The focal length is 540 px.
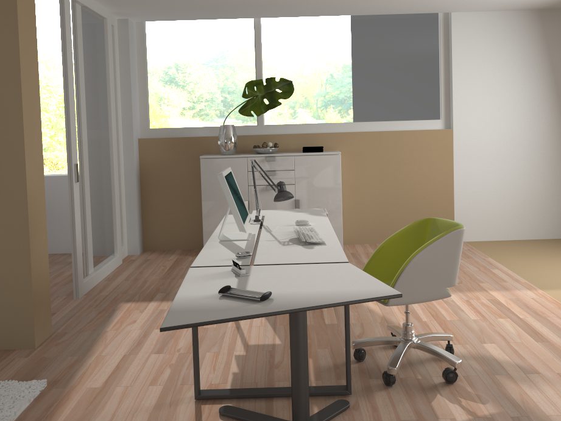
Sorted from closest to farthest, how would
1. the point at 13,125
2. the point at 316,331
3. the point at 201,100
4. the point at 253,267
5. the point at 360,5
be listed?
1. the point at 253,267
2. the point at 13,125
3. the point at 316,331
4. the point at 360,5
5. the point at 201,100

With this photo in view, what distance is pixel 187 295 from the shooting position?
2281mm

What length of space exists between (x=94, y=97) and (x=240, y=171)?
1681 mm

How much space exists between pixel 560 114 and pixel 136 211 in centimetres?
494

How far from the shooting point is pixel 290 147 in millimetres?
6112

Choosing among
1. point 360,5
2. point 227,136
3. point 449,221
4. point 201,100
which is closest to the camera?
point 449,221

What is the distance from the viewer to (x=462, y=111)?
6.03m

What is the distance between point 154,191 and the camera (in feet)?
20.4

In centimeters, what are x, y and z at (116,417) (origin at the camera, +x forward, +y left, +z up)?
(274, 80, -100)

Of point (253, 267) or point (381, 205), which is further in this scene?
point (381, 205)

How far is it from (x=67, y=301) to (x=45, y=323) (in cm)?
81

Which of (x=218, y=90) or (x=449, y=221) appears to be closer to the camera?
(x=449, y=221)

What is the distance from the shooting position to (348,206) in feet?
20.4

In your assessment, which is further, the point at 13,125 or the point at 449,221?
the point at 13,125

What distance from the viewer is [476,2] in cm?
540

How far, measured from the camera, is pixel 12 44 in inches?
130

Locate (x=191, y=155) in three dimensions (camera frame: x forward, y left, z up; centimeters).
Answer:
(614, 102, 63)

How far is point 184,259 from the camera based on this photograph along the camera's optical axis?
5853 mm

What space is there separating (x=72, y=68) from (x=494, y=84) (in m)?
4.49

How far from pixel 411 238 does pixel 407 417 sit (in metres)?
1.03

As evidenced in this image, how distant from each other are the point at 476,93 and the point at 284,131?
7.35 ft

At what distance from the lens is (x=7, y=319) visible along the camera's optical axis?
3572 millimetres

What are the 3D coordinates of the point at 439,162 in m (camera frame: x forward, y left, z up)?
(6.13, -1.83, 0.55)
